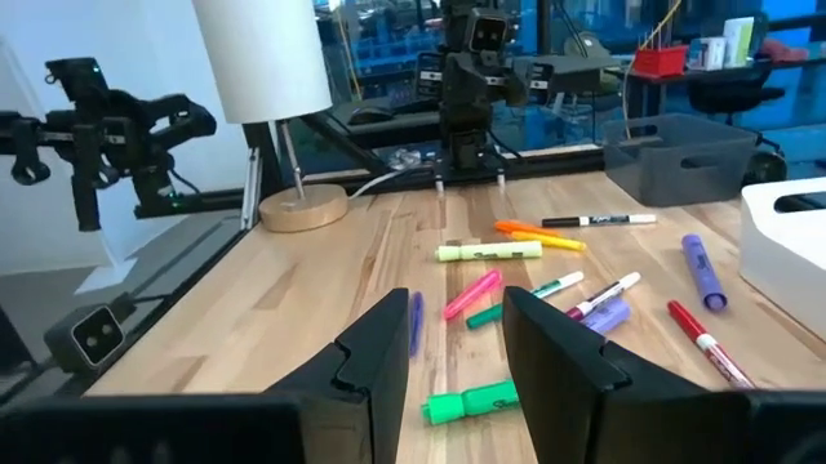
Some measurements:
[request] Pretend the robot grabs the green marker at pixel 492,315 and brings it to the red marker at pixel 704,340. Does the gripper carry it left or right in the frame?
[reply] Right.
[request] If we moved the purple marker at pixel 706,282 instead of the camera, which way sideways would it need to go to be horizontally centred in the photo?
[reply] Left.
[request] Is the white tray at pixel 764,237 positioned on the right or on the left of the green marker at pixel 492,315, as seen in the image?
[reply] Right.
